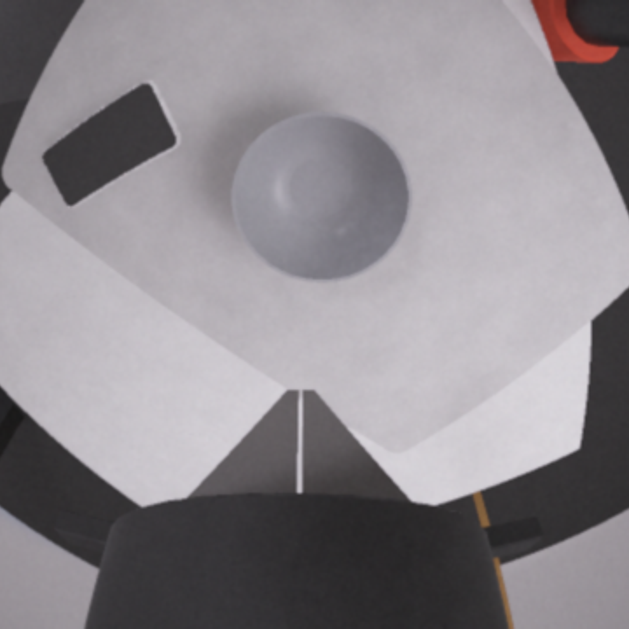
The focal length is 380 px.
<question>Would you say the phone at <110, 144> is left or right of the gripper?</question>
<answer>From what I can see, left.</answer>
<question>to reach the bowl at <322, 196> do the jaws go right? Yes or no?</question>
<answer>yes</answer>
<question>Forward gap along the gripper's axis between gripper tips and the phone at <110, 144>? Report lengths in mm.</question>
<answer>Looks like 245 mm.</answer>
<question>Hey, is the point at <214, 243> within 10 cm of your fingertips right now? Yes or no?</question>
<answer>no</answer>
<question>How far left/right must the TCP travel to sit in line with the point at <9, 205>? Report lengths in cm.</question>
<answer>I'd say 32.8 cm left.</answer>
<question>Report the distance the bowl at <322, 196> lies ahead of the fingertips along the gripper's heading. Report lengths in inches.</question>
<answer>9.7 in more.</answer>
